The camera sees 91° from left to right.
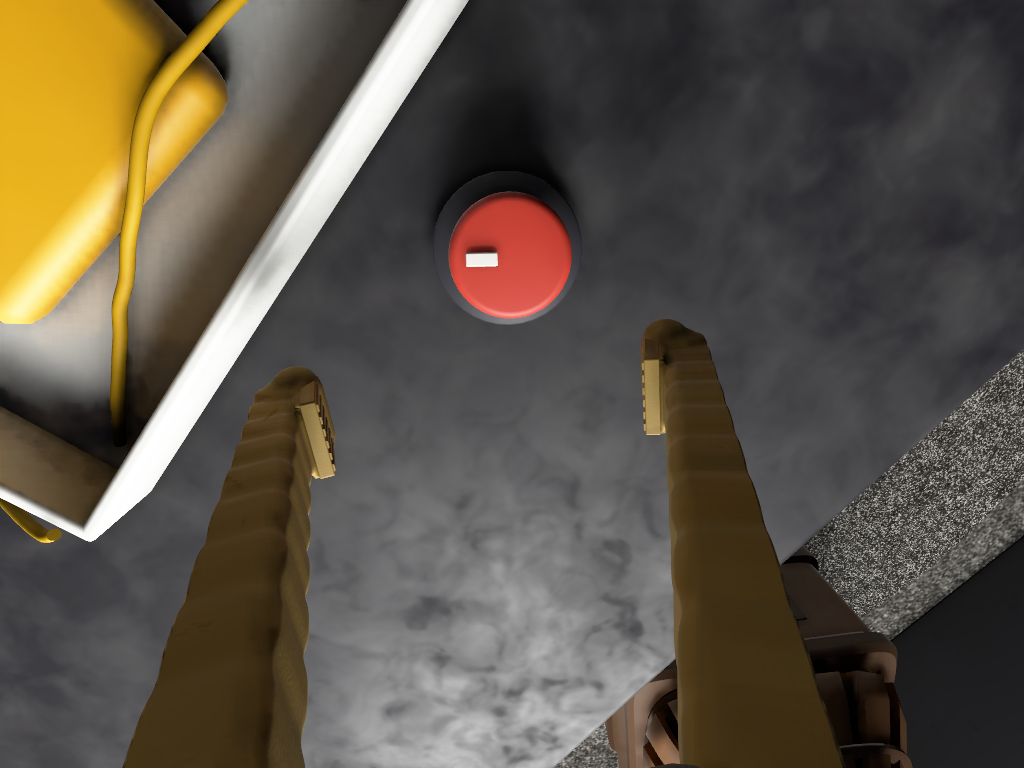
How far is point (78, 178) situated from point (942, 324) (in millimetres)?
438

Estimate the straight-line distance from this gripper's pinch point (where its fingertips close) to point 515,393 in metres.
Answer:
0.059

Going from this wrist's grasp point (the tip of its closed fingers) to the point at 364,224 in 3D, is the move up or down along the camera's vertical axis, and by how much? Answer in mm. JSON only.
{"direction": "up", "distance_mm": 81}

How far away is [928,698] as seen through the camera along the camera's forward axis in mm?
1239

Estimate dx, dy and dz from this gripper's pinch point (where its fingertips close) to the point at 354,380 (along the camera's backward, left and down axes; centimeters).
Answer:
(-5.0, 7.6, -0.2)

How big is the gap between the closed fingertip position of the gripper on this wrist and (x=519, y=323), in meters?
0.051

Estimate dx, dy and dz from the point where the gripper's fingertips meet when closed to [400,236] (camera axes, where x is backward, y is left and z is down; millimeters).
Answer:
(-25, 45, -75)

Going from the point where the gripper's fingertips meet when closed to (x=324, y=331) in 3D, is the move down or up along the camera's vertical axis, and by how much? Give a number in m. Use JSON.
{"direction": "up", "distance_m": 0.028}

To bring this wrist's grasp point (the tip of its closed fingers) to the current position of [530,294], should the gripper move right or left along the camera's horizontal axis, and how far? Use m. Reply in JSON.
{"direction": "right", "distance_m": 0.021}

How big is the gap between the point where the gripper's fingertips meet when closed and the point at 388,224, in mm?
98

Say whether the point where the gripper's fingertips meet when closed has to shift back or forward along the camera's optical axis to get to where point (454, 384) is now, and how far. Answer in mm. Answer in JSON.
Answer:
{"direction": "forward", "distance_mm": 54}

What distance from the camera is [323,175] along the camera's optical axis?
203 mm

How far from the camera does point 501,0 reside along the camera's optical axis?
22.7 centimetres

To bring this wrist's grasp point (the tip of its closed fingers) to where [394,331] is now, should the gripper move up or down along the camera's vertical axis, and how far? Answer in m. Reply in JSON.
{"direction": "up", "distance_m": 0.029}

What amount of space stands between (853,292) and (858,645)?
3.131 feet

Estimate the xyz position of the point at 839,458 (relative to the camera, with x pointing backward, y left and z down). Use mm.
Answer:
(-316, -205, 47)

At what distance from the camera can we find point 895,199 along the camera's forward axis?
265mm

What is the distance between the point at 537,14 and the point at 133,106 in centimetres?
17.5

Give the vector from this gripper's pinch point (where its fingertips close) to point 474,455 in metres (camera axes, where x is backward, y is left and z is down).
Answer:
(-0.070, 0.010, 0.043)

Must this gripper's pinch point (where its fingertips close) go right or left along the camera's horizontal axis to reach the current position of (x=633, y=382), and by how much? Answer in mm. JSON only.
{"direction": "right", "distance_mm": 82}
